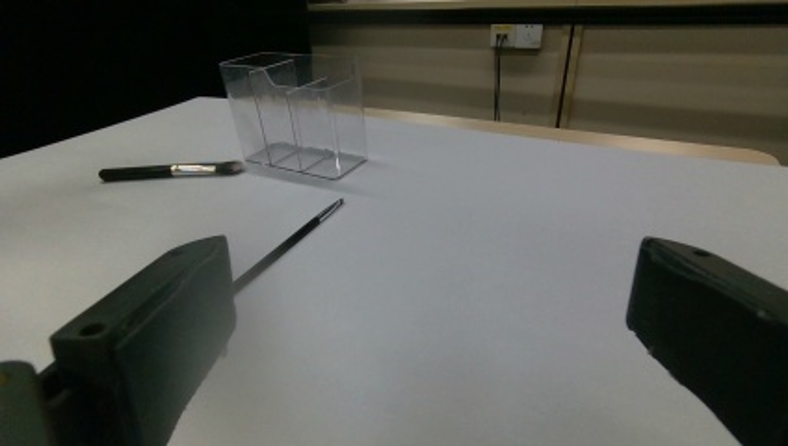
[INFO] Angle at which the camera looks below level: 31°
